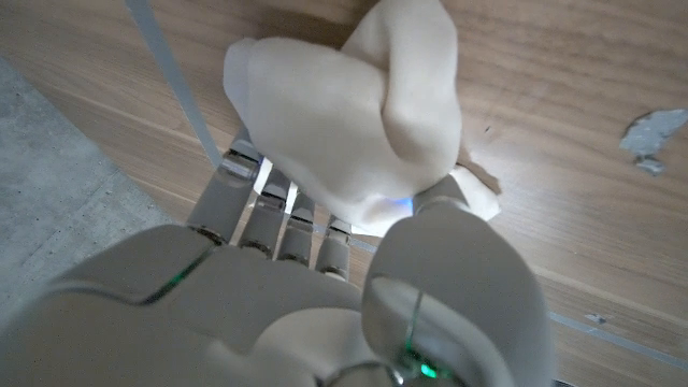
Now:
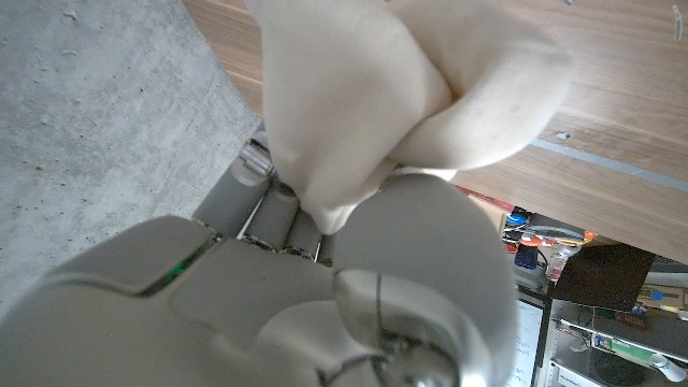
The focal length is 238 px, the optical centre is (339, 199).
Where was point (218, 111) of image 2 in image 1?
[106, 225]
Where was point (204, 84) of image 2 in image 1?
[79, 193]
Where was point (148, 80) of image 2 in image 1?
out of view
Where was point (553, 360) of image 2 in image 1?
out of view
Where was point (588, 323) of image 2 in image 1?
out of view
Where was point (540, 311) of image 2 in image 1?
out of view
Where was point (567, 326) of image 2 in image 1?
out of view
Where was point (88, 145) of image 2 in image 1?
out of view
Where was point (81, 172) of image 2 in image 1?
out of view
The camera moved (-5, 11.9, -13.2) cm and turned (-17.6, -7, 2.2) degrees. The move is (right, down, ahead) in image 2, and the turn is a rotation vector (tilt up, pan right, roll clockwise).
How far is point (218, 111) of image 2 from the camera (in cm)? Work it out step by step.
Match in image 1: (106, 225)
Lens distortion: small
Corrected for the turn = (106, 225) rotated by (17.6, 7, -2.2) degrees = (155, 160)
Parallax in x = 155 - 218 = -63 px
Pixels from centre = 155 - 339 = -184 px
Depth = (focal length · move right - pixels from centre · move ahead) / parallax = (238 · (-5) - (-184) · (-13.2)) / (-63) = (-1190 - 2428.8) / (-63) = -3618.8 / (-63) = 57.4 cm
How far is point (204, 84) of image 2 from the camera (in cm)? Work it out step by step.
Match in image 1: (79, 193)
Lens distortion: small, but non-square pixels can throw off triangulation
Estimated depth ≈ 50.5 cm
